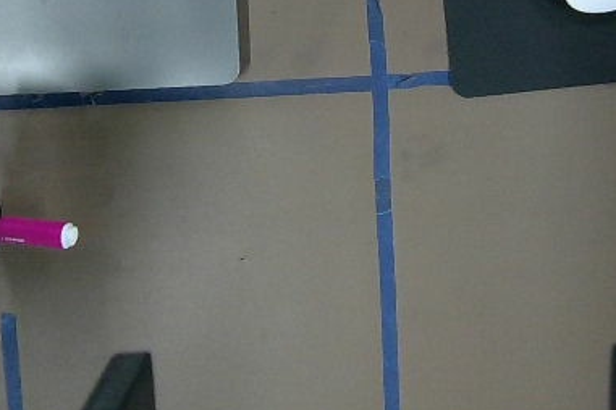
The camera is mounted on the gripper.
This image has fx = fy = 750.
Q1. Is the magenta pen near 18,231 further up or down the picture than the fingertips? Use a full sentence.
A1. The magenta pen near 18,231 is further up in the picture.

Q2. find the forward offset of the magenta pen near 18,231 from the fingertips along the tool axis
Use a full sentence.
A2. Moving straight along its axis, the tool tip reaches the level of the magenta pen near 18,231 after 10 inches.

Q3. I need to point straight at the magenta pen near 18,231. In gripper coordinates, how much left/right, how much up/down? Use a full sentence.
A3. The sideways and vertical offset from the gripper's axis to the magenta pen near 18,231 is 7 inches to the left and 2 inches down.

